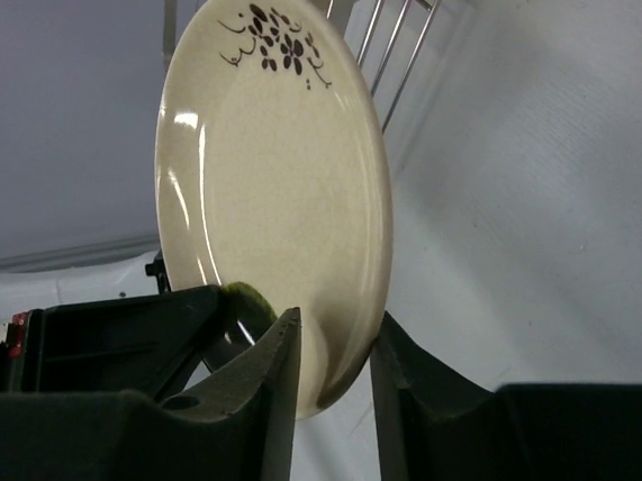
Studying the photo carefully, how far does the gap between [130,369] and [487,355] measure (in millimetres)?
243

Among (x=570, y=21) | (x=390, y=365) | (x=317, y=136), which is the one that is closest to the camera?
(x=390, y=365)

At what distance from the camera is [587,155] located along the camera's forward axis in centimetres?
23.5

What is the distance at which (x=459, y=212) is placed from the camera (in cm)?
32.1

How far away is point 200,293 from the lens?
207 mm

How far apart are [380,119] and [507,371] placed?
0.225 meters

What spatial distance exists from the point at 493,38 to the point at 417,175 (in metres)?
0.113

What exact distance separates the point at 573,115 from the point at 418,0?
148 mm

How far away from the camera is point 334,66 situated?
0.125m

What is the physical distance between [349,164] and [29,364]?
16.2cm

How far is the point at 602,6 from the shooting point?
21.6cm

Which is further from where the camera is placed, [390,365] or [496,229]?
[496,229]

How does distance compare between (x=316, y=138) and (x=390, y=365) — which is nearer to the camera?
(x=390, y=365)

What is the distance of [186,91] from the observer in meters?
0.211

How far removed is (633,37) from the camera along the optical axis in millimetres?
207

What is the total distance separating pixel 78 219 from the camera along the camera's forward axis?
767 mm

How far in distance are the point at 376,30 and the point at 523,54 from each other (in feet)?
0.468

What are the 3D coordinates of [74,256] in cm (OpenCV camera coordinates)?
(-45.0, 3.0, 82.1)

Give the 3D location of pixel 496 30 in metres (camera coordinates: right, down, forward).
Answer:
(0.108, -0.129, 0.269)

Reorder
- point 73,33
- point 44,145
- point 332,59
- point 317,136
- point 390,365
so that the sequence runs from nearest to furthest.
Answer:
point 390,365, point 332,59, point 317,136, point 73,33, point 44,145

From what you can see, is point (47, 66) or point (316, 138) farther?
point (47, 66)

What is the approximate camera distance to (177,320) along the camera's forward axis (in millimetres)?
202

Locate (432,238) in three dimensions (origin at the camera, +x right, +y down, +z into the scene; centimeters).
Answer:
(8.9, -0.1, 34.9)
